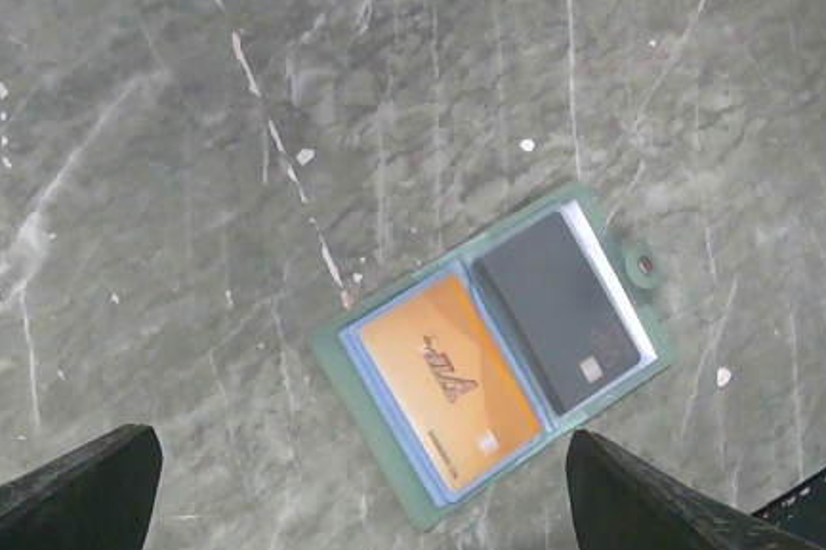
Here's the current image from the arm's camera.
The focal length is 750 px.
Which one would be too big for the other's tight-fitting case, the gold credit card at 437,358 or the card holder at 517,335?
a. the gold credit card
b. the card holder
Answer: b
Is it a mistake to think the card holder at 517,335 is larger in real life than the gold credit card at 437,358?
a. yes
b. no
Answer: b
